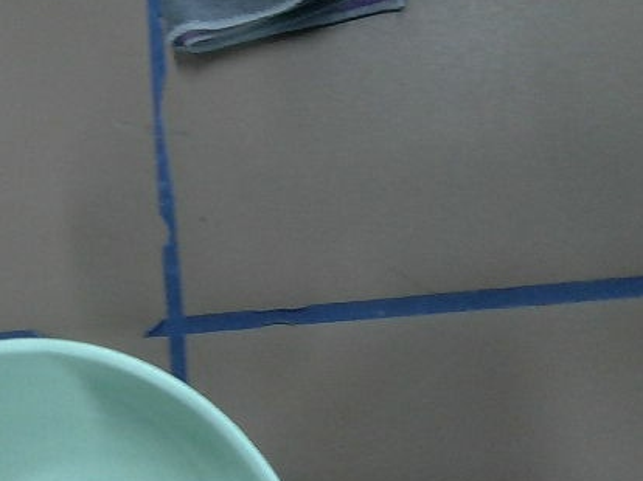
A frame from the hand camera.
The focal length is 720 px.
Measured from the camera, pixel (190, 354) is 38.7 cm away.
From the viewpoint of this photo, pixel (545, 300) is 35.5 cm away.
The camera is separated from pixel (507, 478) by 34.9 cm.
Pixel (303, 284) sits 37.9 cm from the camera.
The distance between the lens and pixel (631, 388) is 34.4 cm.
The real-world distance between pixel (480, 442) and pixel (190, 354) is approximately 15.7 cm.
